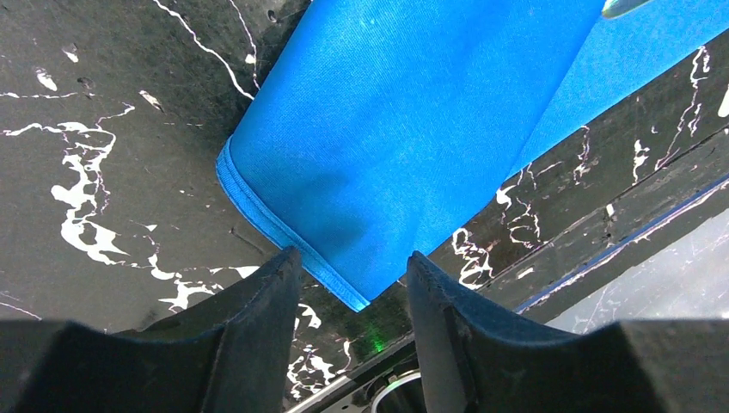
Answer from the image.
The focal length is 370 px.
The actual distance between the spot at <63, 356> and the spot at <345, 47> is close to 10.7 cm.
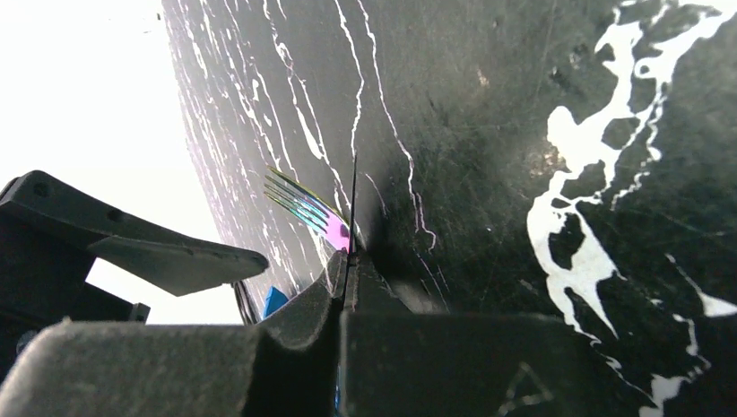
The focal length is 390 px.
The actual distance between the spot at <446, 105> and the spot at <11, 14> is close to 62.6 cm.
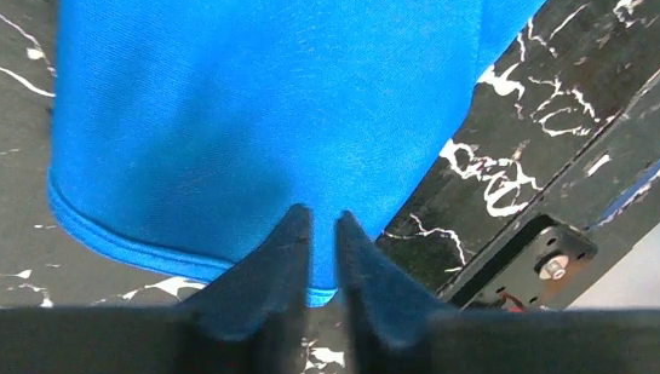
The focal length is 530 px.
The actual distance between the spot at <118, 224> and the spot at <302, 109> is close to 6.0 cm.
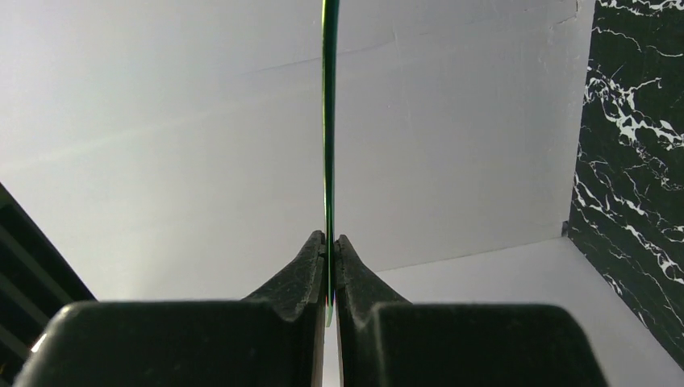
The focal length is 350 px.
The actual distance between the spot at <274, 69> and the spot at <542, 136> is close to 40.9 cm.
